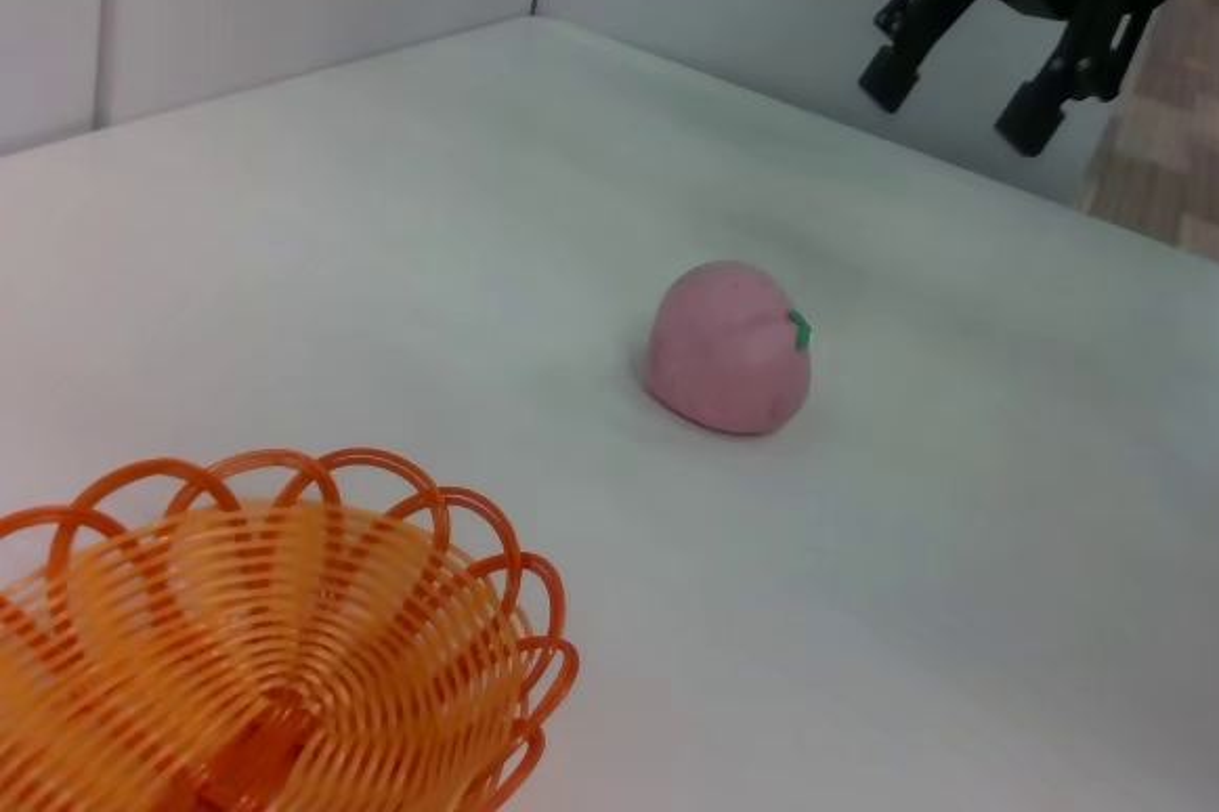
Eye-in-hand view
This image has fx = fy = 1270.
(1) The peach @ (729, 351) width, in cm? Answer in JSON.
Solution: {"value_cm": 5.7}
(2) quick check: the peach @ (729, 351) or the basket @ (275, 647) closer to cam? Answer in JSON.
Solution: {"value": "basket"}
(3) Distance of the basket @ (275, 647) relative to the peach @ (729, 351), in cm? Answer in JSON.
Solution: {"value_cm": 18.6}
